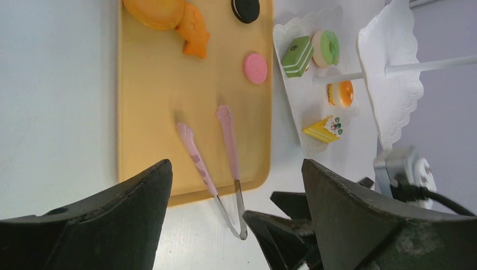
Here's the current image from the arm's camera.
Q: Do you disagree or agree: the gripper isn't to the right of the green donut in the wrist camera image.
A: agree
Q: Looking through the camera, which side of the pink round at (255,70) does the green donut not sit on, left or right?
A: left
